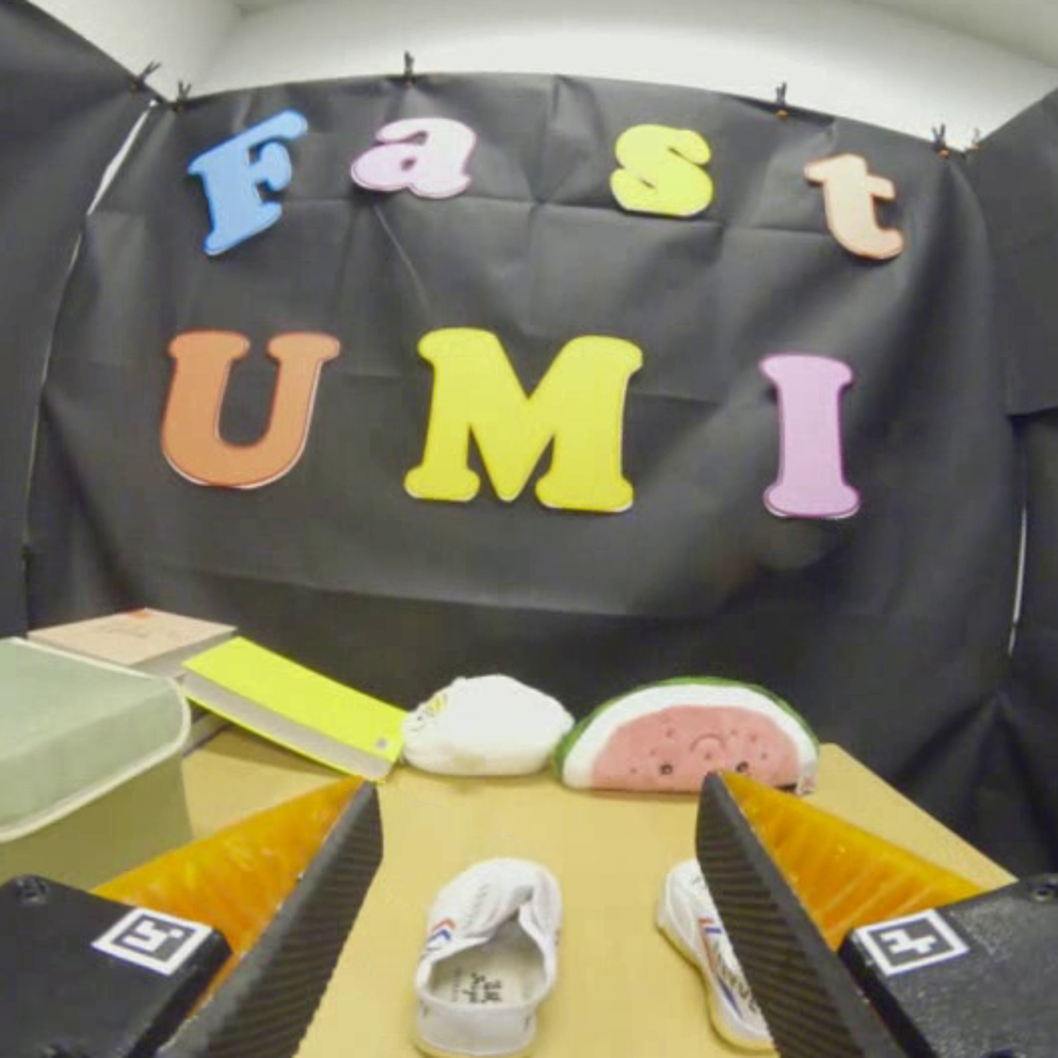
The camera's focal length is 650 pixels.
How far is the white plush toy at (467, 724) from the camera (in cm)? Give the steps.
Real size ≈ 18.8 cm
Opposite edges: (404, 724), (571, 724)
Size in the image = 571 - 404 = 167 px
Distance = focal length · real size / size in the image = 650 · 18.8 / 167 = 73.2 cm
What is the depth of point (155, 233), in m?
0.99
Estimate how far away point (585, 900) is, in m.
0.39
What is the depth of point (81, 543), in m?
0.95
